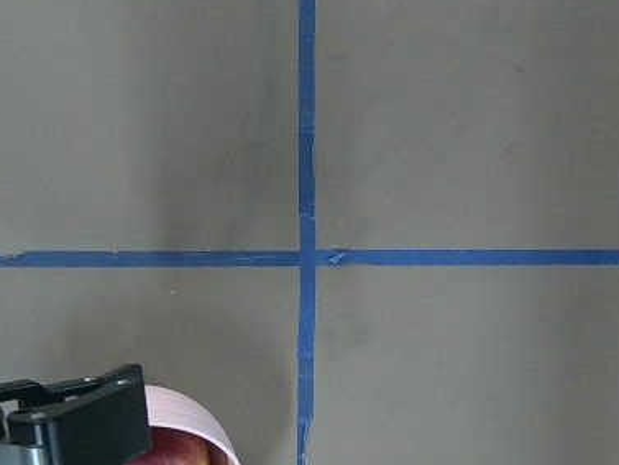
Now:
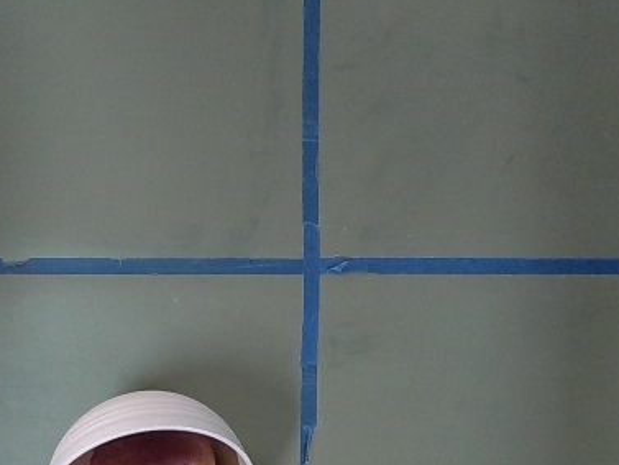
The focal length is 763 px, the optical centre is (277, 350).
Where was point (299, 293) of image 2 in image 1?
[295, 285]
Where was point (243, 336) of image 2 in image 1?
[239, 328]
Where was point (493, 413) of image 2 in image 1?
[490, 405]
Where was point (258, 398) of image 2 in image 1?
[254, 391]
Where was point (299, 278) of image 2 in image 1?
[295, 270]
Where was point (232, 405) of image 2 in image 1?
[228, 397]
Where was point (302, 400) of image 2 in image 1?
[299, 392]
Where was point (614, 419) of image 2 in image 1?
[612, 411]
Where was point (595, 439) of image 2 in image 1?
[592, 431]
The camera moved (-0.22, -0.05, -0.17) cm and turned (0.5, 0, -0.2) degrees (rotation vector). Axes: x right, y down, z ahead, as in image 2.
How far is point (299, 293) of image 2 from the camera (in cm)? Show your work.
Match in image 1: (295, 285)
Lens distortion: small
Corrected for the turn = (295, 285) rotated by (-0.5, 0, 0.2) degrees = (295, 292)
Parallax in x = 295 - 299 = -4 px, too small to triangulate
Depth ≈ 48.0 cm
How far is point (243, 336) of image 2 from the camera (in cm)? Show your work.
Match in image 1: (239, 328)
Lens distortion: small
Corrected for the turn = (239, 328) rotated by (-0.5, 0, 0.2) degrees = (239, 335)
Parallax in x = 239 - 243 = -4 px, too small to triangulate
Depth ≈ 48.3 cm
